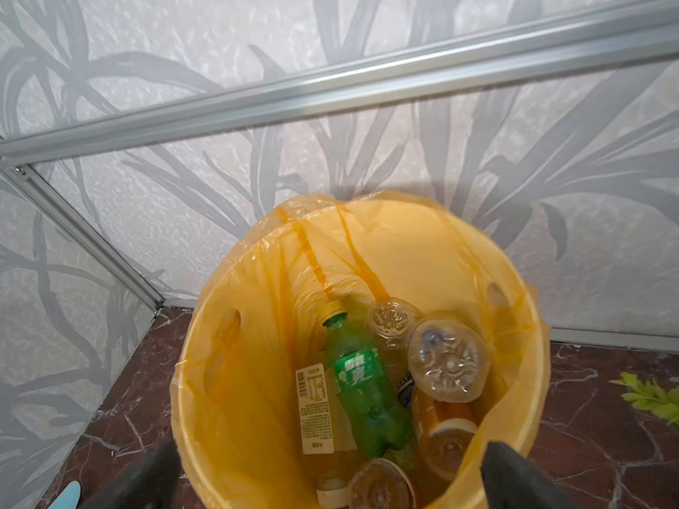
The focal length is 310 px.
Input: Does the green bottle at 362,396 surpass 10 centimeters in width? Write 1 for yes and 0 for no.
Output: 0
Input: The green bottle at 362,396 — depth? (Unit: centimeters) Digits only.
Output: 32.6
